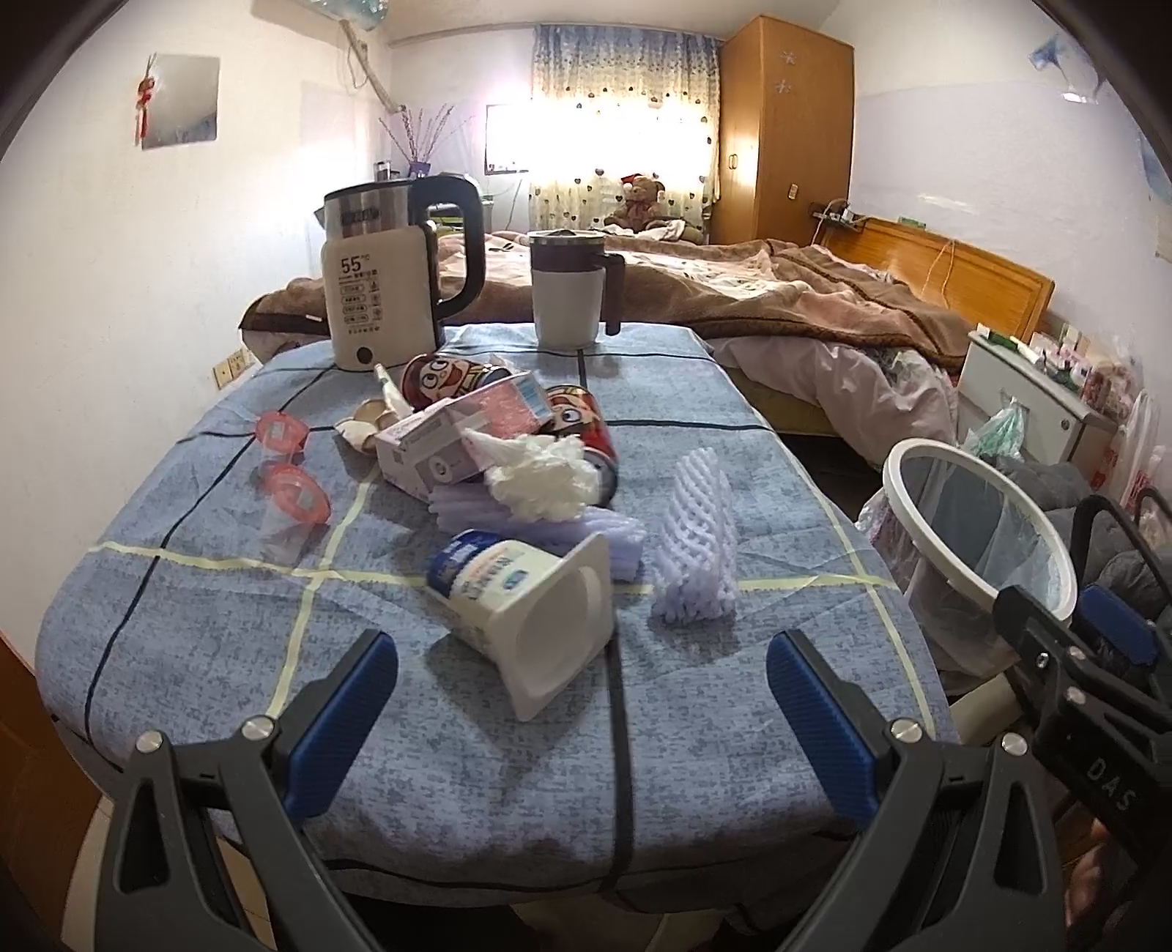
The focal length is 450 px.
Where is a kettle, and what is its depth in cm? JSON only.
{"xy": [384, 305], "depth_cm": 42.8}
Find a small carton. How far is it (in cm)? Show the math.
Position in the image: (425, 451)
Opposite edges: (446, 399), (483, 472)
Span in the image = sqrt((483 - 446)**2 + (472 - 399)**2) = 82 px
True span ~ 3.9 cm
Distance from the camera = focal length * true span / span in the image = 450 * 3.9 / 82 = 21.4 cm
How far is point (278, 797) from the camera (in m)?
0.047
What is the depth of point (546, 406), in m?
0.255
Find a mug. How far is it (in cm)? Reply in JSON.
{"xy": [579, 275], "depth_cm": 44.6}
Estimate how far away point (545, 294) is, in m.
0.469
